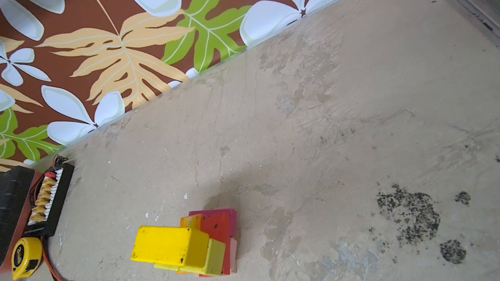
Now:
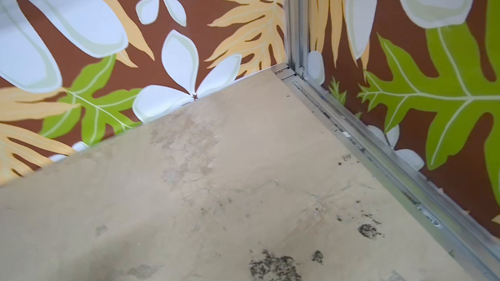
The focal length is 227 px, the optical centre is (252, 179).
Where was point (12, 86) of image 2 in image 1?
[144, 11]
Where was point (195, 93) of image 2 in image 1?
[304, 8]
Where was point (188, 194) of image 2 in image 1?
[305, 122]
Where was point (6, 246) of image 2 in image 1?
[151, 157]
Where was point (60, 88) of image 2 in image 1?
[179, 10]
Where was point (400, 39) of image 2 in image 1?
out of view
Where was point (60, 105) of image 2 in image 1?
[179, 29]
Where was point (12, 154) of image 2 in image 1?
[142, 80]
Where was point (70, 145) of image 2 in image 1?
[184, 72]
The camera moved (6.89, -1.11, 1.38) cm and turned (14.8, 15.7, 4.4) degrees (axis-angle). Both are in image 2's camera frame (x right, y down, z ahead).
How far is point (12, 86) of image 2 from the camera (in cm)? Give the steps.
Match in image 1: (144, 11)
Lens distortion: small, but non-square pixels can throw off triangulation
Depth by eye ≈ 33.9 cm
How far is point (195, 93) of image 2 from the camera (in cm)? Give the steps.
Match in image 1: (304, 8)
Lens distortion: small, but non-square pixels can throw off triangulation
Depth by eye ≈ 45.8 cm
